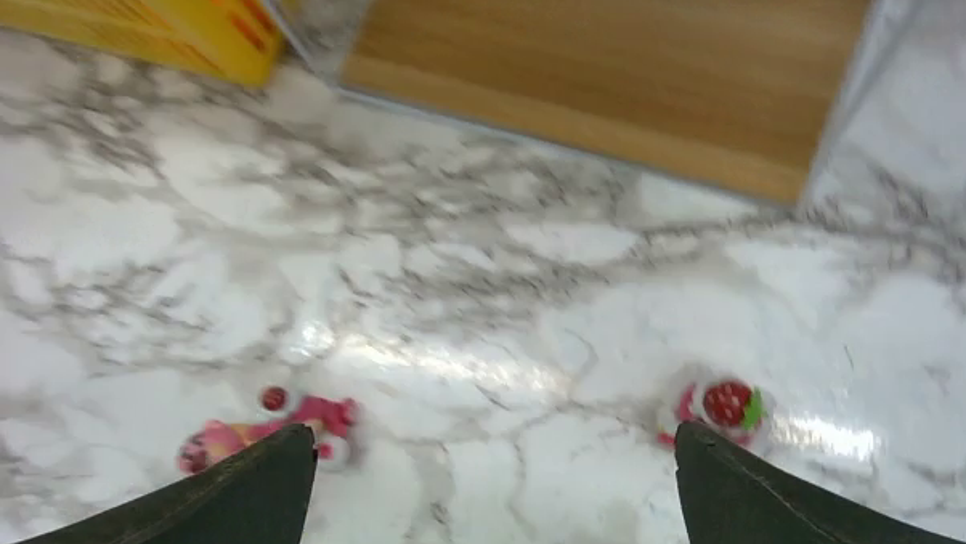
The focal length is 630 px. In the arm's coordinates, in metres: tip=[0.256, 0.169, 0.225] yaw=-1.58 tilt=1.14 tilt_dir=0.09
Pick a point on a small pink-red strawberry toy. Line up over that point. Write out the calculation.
Small pink-red strawberry toy: at (722, 401)
Spot straight below the gripper: (584, 486)
Offset right in the image ≈ 0.067 m
Offset up in the image ≈ 0.030 m
Image right, in the arm's axes = (cos(yaw), sin(yaw)) = (cos(-1.58), sin(-1.58)) = (-0.009, -1.000)
Image up, in the arm's axes = (-sin(yaw), cos(yaw)) = (1.000, -0.009)
Move = offset right × image right + offset up × image up = 0.067 × (-0.009, -1.000) + 0.030 × (1.000, -0.009) = (0.029, -0.067) m
Goal = tip + move = (0.256, 0.169) + (0.029, -0.067) = (0.285, 0.102) m
Distance to move = √(0.029² + (-0.067)²) = 0.073 m
Lined up to begin with (within 0.02 m)? 0.073 ≥ 0.02, so no
